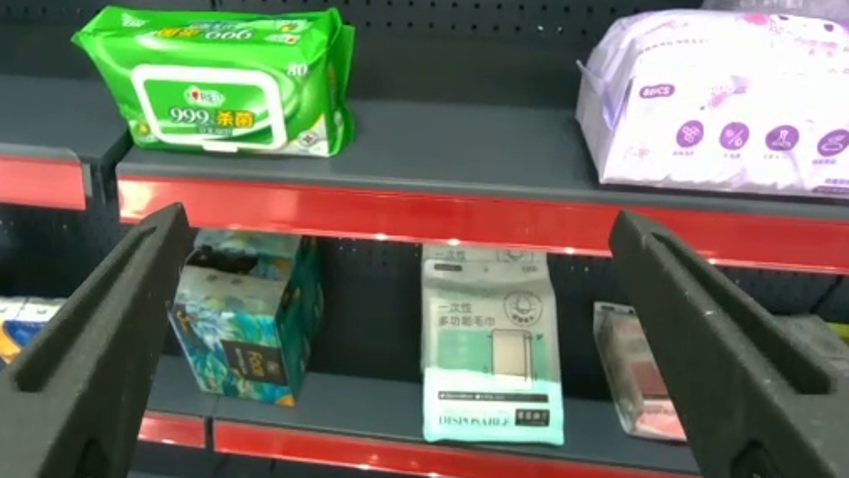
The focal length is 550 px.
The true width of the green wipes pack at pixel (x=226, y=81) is 0.11 m.
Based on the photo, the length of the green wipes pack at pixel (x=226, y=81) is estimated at 0.18 m.
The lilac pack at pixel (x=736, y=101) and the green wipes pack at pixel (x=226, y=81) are 0.35 m apart.
